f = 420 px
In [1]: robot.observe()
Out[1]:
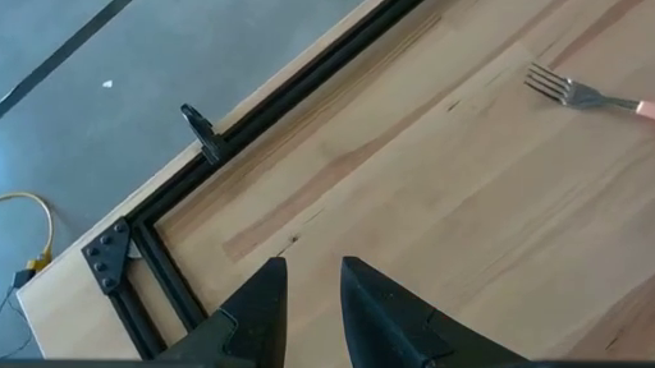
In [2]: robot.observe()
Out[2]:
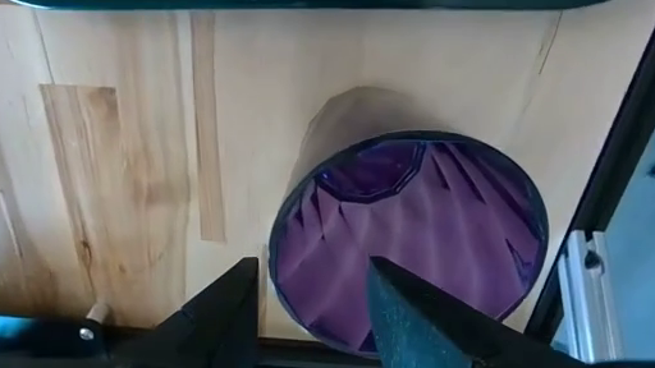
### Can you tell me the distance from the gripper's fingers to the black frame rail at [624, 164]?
226 mm.

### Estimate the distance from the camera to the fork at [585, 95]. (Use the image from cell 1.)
368 mm.

